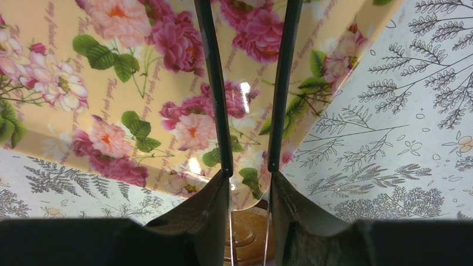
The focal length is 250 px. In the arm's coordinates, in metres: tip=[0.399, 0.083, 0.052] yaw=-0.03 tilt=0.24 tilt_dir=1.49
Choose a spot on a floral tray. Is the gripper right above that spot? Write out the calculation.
Floral tray: pixel (106, 104)
Going straight down, the gripper lands at: (249, 131)
Offset right in the image ≈ -0.095 m
Offset up in the image ≈ 0.025 m
Image right, in the arm's axes = (cos(yaw), sin(yaw)) = (cos(-0.03), sin(-0.03)) = (1.000, -0.030)
Image up, in the arm's axes = (-sin(yaw), cos(yaw)) = (0.030, 1.000)
Move = offset right × image right + offset up × image up = -0.095 × (1.000, -0.030) + 0.025 × (0.030, 1.000) = (-0.094, 0.028) m
Target = tip + move = (0.399, 0.083) + (-0.094, 0.028) = (0.305, 0.111) m
Distance to move = √((-0.094)² + 0.028²) = 0.098 m
Lined up (within 0.02 m)? 0.098 ≥ 0.02, so no
